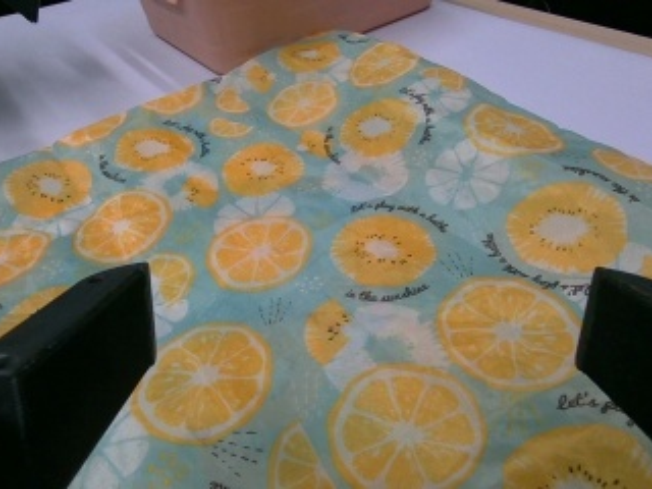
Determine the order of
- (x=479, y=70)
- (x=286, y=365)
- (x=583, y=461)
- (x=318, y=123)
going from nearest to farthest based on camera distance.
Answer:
(x=583, y=461) → (x=286, y=365) → (x=318, y=123) → (x=479, y=70)

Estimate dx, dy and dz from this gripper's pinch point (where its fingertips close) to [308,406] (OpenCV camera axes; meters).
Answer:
(-0.013, 0.052, 0.047)

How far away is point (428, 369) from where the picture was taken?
16.5cm

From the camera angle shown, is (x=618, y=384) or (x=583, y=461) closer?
(x=618, y=384)

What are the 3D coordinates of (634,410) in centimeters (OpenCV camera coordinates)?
(5.7, 3.1, 8.2)

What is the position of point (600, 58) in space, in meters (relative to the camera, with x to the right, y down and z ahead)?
(0.224, -0.153, 0.363)

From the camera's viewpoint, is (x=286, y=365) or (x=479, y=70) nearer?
(x=286, y=365)

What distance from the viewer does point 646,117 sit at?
0.30 meters

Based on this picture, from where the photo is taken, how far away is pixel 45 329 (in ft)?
0.22

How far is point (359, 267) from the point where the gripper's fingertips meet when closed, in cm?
9.1

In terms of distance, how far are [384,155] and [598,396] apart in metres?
0.16

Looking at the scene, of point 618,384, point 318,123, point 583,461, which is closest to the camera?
point 618,384

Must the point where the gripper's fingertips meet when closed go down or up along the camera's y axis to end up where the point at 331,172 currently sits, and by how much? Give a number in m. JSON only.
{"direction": "up", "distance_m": 0.048}

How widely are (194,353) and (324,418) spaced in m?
0.06

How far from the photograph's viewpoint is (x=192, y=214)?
0.778ft

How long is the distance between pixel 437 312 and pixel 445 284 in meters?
0.02

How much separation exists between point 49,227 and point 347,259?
164 mm

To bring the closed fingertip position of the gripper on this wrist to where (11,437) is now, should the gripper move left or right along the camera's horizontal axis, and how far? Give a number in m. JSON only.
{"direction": "left", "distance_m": 0.048}

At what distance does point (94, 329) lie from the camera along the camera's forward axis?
0.07 metres

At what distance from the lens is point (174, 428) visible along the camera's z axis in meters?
0.16

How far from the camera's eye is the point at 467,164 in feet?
0.79

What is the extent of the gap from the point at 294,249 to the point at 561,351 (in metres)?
0.12

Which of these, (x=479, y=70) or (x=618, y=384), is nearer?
(x=618, y=384)

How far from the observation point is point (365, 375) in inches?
6.51

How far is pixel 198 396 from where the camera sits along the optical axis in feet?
0.54

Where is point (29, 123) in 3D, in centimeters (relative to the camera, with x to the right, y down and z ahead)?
(-22.0, -9.0, 32.3)

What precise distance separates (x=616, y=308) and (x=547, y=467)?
0.08 m
